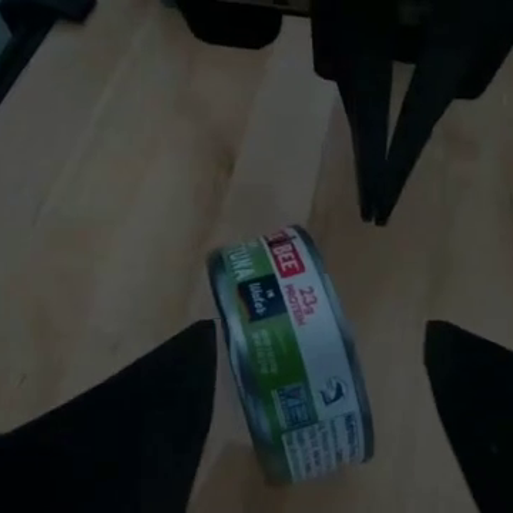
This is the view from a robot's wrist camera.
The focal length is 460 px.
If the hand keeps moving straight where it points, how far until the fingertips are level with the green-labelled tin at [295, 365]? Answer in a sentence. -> Moving straight along its axis, the tool tip reaches the level of the green-labelled tin at [295, 365] after 0.8 centimetres.
